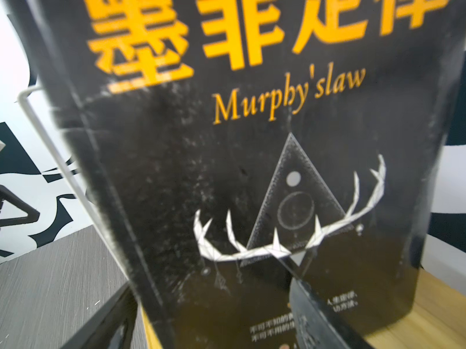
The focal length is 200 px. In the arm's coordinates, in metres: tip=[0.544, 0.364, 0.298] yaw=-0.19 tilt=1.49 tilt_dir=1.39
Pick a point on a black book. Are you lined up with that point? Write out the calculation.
Black book: at (219, 181)
Going straight down, the gripper lands at: (213, 288)
Offset right in the picture ≈ 0.008 m
Offset up in the picture ≈ 0.008 m
Picture right, in the arm's axes = (cos(yaw), sin(yaw)) = (cos(-0.19), sin(-0.19)) = (0.982, -0.189)
Picture up, in the arm's axes = (-sin(yaw), cos(yaw)) = (0.189, 0.982)
Move = offset right × picture right + offset up × picture up = 0.008 × (0.982, -0.189) + 0.008 × (0.189, 0.982) = (0.009, 0.006) m
Goal = tip + move = (0.544, 0.364) + (0.009, 0.006) = (0.553, 0.370) m
Distance to move = √(0.009² + 0.006²) = 0.011 m
Lined up (within 0.02 m)? 0.011 < 0.02, so yes
